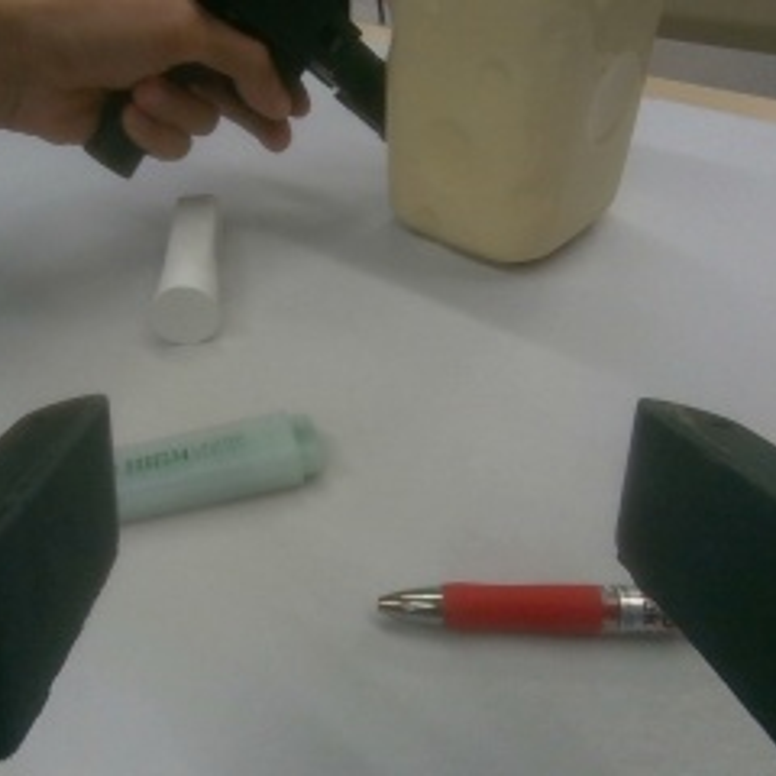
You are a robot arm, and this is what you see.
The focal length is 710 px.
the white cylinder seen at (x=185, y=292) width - 20mm.
